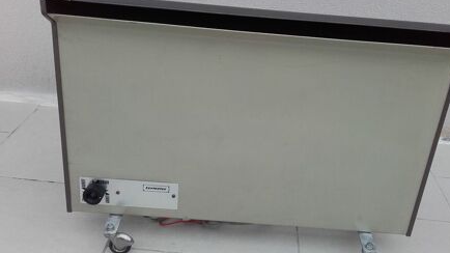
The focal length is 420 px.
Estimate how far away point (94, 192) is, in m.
0.854
